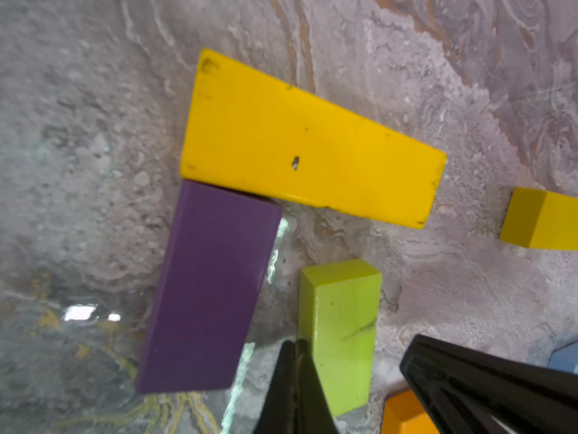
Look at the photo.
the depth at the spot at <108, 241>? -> 7.3 centimeters.
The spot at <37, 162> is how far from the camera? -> 6.3 centimeters.
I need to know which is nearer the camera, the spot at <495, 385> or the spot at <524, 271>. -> The spot at <495, 385>.
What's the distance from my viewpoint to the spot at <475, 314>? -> 15.2 centimeters.
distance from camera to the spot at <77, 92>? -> 6.3 centimeters.
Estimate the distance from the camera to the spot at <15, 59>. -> 5.8 centimeters.
